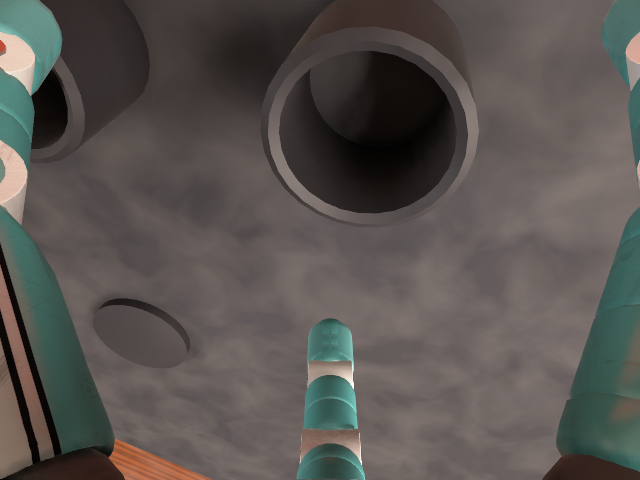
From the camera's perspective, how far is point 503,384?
283mm

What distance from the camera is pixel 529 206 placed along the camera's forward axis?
201 millimetres

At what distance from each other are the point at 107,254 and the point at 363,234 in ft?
0.517

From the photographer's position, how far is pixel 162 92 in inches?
7.83

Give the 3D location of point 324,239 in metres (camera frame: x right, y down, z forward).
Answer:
(0.002, 0.000, 0.235)

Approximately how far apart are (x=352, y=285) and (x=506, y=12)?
0.149m

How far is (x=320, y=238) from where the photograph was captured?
235 mm

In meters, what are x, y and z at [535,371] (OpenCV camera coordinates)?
(0.128, 0.078, 0.270)

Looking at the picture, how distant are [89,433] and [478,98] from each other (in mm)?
170

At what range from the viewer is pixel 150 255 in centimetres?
26.8

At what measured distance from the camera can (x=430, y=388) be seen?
0.300 metres

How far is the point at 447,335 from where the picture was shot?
0.866 ft

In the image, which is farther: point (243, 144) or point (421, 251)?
point (421, 251)

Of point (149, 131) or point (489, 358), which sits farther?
point (489, 358)

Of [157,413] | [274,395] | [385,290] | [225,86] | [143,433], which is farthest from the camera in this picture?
[143,433]

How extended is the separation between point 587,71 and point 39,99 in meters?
0.216

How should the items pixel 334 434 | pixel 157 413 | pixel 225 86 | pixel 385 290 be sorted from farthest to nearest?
pixel 157 413 > pixel 385 290 > pixel 225 86 > pixel 334 434

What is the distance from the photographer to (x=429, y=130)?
179 mm

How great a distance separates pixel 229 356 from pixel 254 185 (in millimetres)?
150

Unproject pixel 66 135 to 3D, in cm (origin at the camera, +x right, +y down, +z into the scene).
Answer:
(-9.0, -3.7, 16.2)

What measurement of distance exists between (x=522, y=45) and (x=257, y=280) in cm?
17.6

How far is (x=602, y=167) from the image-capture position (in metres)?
0.184

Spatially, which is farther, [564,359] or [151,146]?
[564,359]
